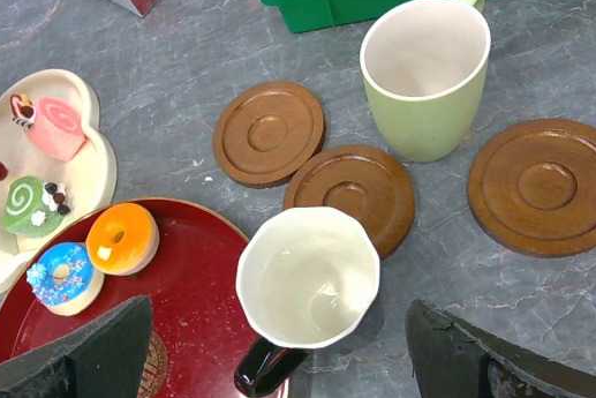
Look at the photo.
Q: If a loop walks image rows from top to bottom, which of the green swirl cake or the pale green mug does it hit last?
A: The green swirl cake.
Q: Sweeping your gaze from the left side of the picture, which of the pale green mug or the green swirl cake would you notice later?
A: The pale green mug.
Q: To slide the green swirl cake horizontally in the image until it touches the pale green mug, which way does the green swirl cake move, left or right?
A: Right.
